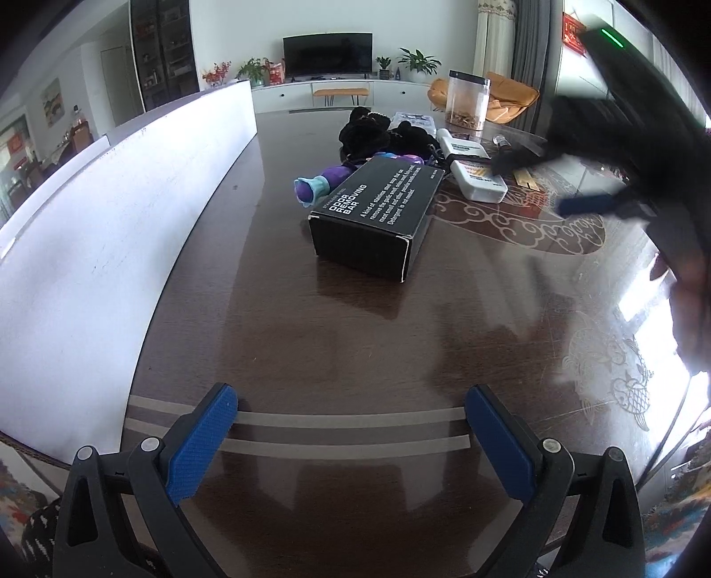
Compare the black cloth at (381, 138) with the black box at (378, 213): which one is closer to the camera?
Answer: the black box
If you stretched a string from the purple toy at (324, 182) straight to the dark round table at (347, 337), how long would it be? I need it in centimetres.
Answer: 11.6 centimetres
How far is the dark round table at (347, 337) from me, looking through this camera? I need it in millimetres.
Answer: 130 millimetres
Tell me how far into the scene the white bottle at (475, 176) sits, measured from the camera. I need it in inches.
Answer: 8.1 inches
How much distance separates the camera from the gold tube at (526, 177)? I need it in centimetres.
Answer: 25.4 centimetres
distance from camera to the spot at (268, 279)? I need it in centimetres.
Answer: 15.5 centimetres
